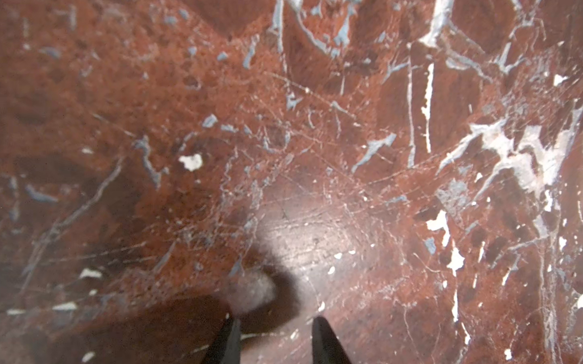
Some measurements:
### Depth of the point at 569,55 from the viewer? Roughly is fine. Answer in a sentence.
That's 5 inches.

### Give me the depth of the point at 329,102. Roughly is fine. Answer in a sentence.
That's 4 inches.

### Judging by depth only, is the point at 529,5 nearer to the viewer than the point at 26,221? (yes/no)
no

